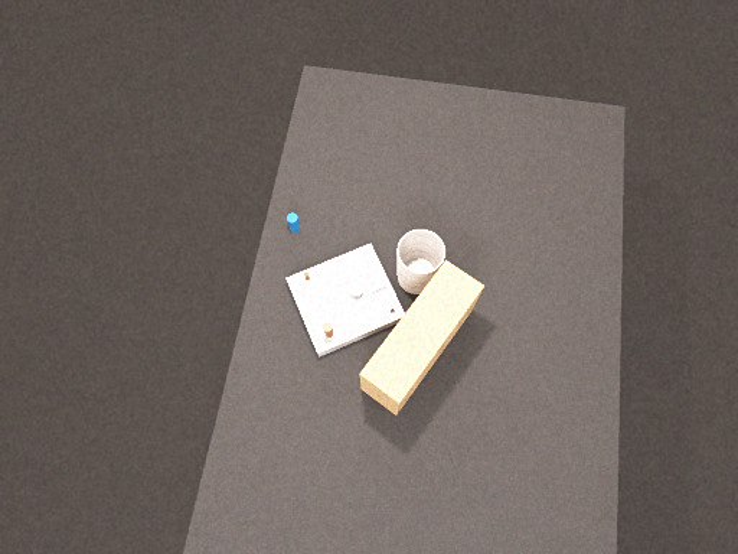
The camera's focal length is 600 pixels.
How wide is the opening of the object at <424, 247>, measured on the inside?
0.068 m
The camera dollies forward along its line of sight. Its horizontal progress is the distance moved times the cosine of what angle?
69 deg
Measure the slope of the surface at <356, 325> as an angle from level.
1 deg
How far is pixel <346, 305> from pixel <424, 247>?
0.156 m
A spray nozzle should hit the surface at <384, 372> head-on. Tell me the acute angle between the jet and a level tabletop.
90 deg
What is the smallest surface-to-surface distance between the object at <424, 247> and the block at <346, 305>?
0.016 m
